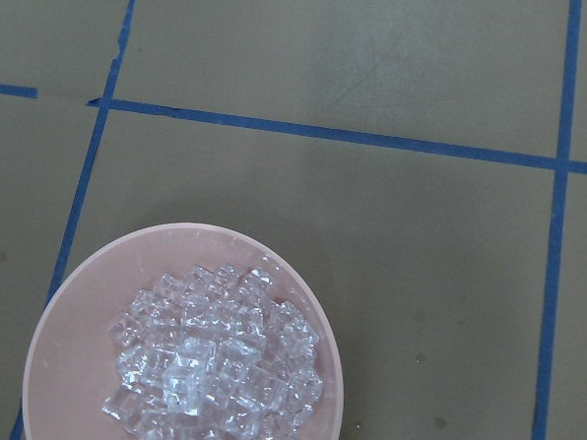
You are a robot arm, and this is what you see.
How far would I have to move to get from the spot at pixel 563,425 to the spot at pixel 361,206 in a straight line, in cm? 22.4 cm.
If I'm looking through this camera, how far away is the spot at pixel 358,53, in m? 0.409 m.
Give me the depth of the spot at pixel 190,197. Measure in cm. 40.1 cm.
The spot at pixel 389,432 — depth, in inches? 13.9 in.
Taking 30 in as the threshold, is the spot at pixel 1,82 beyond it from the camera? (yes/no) No.
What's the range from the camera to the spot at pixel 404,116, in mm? 395 mm.
